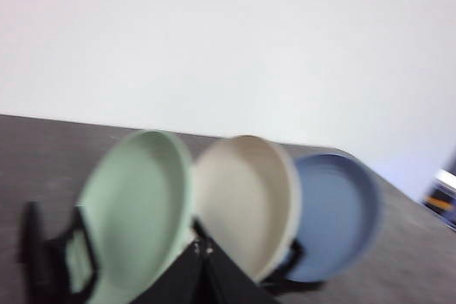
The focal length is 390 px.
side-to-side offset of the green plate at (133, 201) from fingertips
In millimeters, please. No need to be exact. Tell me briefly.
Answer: For the green plate: 80mm to the left.
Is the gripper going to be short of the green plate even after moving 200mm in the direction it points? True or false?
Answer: true
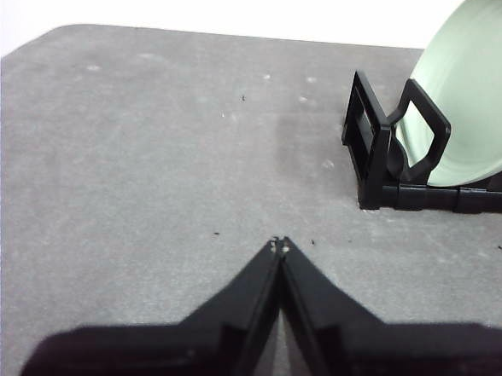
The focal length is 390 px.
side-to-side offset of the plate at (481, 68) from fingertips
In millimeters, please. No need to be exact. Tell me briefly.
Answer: For the plate: 183mm to the right.
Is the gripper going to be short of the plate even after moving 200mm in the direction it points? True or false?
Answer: true
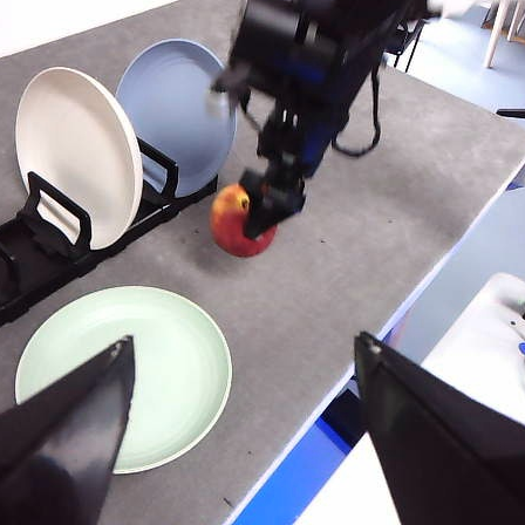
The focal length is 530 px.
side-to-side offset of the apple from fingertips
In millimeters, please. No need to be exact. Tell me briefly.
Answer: For the apple: 16mm to the left.
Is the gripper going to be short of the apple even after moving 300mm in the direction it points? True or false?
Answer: true
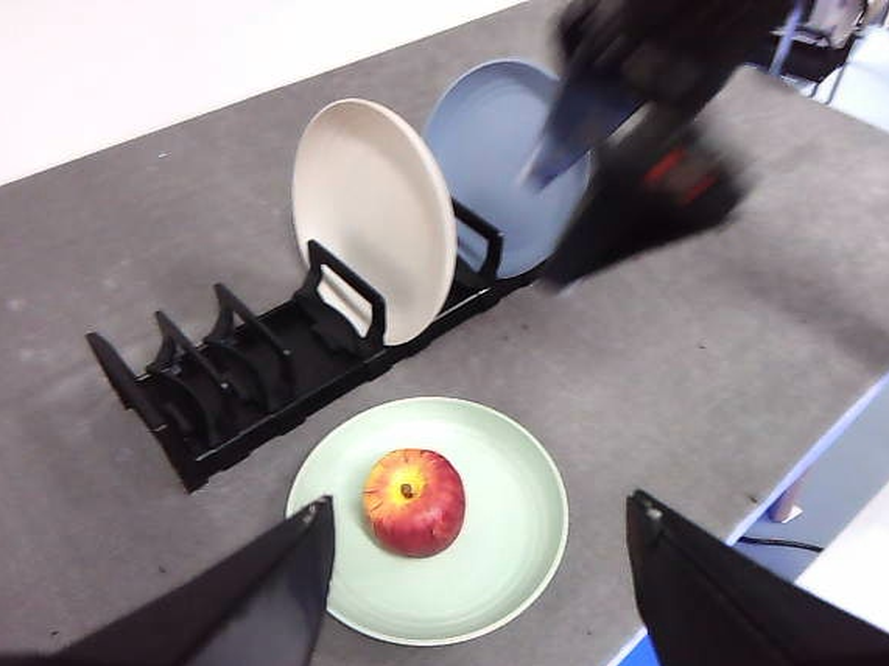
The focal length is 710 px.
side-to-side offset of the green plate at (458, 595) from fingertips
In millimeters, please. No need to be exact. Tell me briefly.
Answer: For the green plate: 16mm to the left.
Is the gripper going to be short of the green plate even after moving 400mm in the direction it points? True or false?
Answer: false
